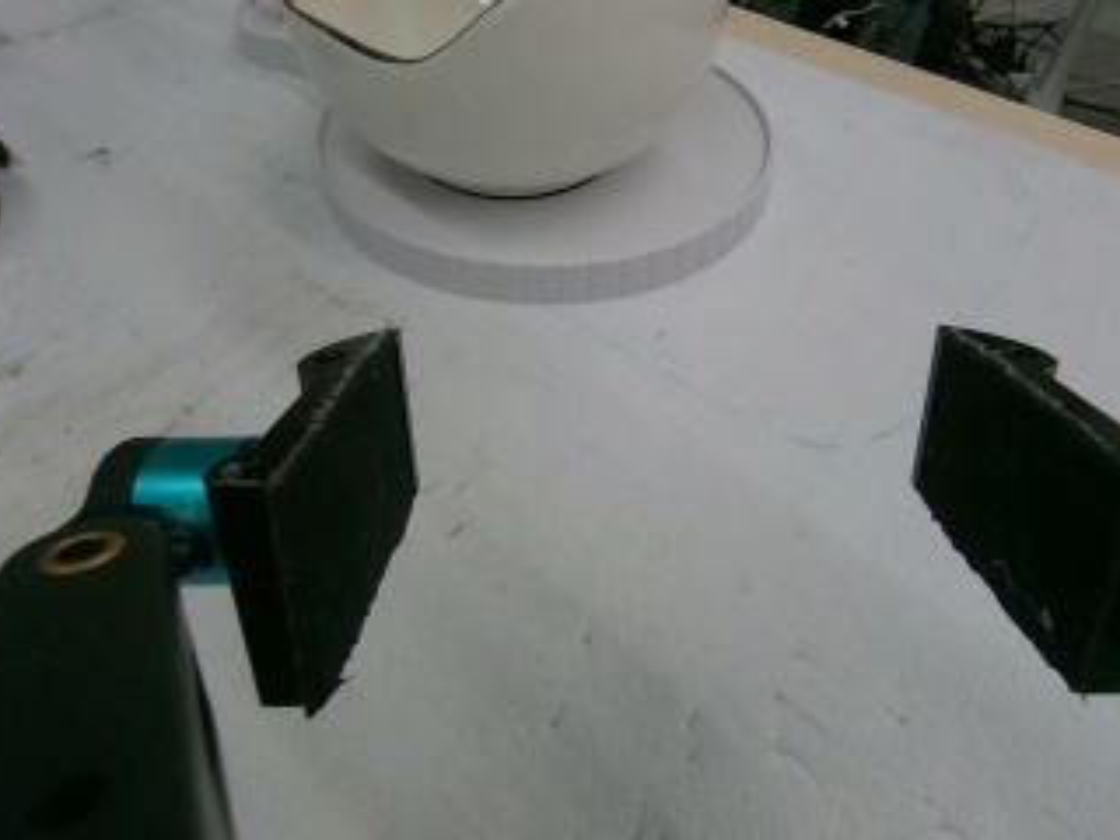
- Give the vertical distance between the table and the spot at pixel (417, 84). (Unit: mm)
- 65 mm
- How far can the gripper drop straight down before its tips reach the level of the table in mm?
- 72 mm
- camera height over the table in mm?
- 162 mm
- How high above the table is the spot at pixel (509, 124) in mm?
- 54 mm
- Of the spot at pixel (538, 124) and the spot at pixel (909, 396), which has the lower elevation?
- The spot at pixel (909, 396)
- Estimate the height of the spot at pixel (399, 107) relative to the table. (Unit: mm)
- 56 mm
